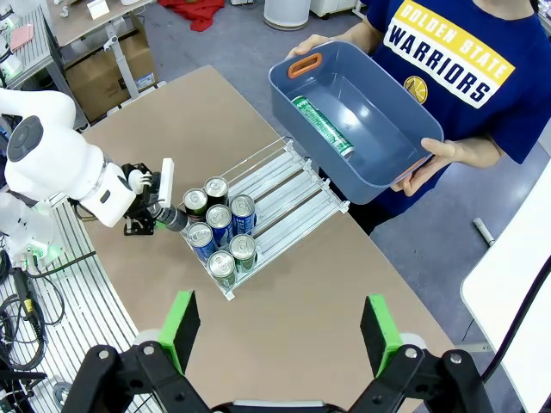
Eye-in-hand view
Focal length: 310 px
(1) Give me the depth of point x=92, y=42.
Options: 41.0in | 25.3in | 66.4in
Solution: 66.4in
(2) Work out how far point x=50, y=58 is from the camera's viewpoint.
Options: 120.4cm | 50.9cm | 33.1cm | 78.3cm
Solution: 120.4cm
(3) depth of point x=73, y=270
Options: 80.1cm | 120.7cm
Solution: 80.1cm
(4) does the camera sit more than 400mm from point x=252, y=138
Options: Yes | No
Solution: Yes
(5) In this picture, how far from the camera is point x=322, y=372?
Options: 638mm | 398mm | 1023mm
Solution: 638mm
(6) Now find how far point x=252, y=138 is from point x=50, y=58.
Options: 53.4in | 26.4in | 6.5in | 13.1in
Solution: 53.4in
